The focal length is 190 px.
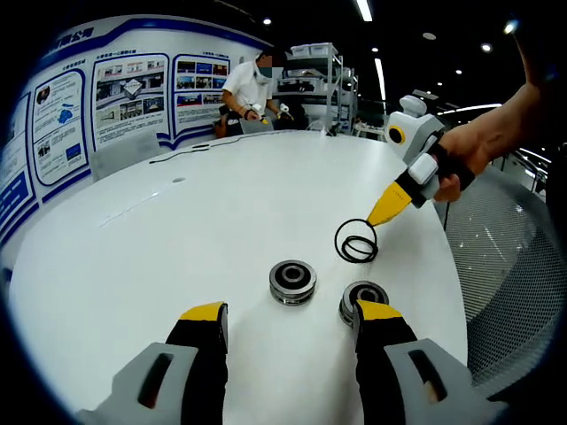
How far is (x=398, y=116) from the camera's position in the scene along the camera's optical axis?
0.627 feet

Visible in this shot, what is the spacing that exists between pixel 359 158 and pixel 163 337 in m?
0.76

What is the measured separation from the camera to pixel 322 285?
0.17 m

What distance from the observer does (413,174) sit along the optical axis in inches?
6.14

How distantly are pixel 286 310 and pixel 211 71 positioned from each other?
2.84 metres

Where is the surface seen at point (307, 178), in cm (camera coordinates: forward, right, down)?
(43.5, 4.8, -9.1)

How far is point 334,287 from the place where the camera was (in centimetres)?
17.1

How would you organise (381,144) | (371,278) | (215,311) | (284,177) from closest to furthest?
(215,311) → (371,278) → (284,177) → (381,144)

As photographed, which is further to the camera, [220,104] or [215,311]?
[220,104]

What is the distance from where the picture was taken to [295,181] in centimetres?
41.1

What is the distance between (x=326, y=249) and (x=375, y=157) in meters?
0.68

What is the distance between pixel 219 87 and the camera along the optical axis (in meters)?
2.07

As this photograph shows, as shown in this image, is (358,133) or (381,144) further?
(358,133)

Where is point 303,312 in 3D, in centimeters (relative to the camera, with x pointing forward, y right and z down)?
(14.7, 1.4, 8.2)

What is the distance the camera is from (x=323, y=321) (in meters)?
0.14

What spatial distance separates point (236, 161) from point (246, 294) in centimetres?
49.4

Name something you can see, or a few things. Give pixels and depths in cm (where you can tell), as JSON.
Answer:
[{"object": "rings", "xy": [356, 239]}, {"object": "bystander", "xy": [247, 87], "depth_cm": 129.5}]

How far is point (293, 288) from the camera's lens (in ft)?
0.49
